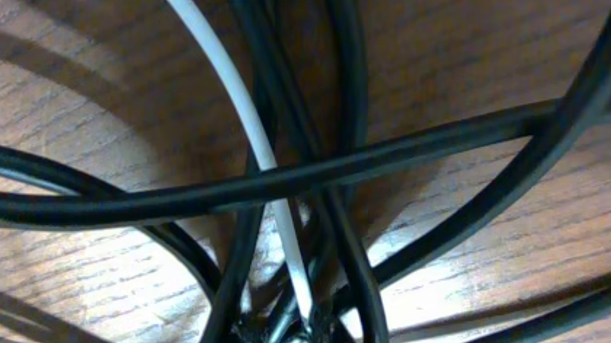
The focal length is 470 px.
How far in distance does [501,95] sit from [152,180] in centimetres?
6.6

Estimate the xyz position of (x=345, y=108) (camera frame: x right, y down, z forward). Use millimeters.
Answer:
(7, -11, 82)

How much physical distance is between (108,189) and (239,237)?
2.5 cm

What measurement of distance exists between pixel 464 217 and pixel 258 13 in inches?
1.98

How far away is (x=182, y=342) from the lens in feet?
0.355

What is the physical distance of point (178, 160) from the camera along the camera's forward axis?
0.089m

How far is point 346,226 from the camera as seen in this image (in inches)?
3.34

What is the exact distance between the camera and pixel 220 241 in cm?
9.5

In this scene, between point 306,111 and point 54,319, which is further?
point 54,319

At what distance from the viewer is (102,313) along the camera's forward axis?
10.4 cm

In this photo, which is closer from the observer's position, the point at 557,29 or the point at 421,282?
the point at 557,29

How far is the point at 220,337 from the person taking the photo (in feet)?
0.295

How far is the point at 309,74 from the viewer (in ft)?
0.270

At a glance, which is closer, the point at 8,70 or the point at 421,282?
the point at 8,70

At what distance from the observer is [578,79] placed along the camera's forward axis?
75mm

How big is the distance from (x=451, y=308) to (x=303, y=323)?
3.3 cm

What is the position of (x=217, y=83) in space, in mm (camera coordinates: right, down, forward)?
(-16, -15, 83)

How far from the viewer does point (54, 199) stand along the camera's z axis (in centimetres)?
6.6

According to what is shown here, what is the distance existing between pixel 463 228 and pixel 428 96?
25 millimetres

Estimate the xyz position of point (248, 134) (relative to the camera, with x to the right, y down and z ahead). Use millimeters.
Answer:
(-10, -6, 80)

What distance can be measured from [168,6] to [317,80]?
0.028 meters
